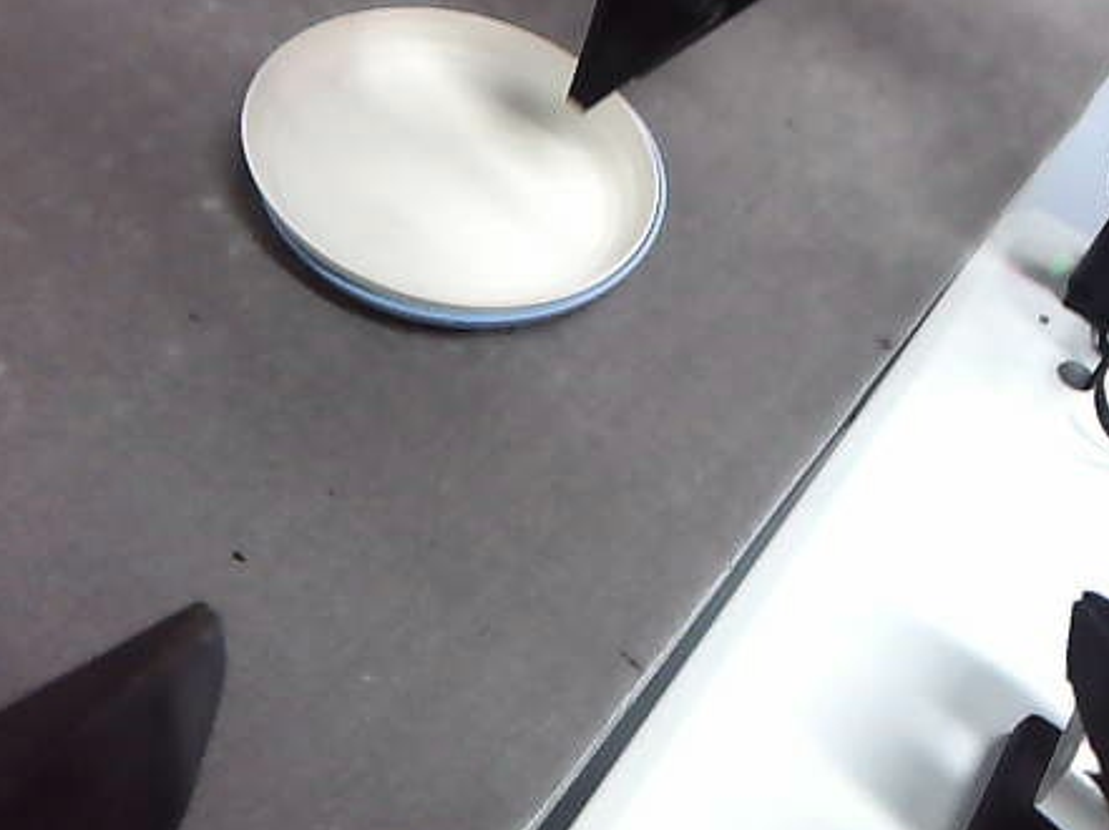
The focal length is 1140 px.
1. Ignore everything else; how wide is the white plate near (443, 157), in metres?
0.204 metres
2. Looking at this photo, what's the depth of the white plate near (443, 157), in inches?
23.2 inches
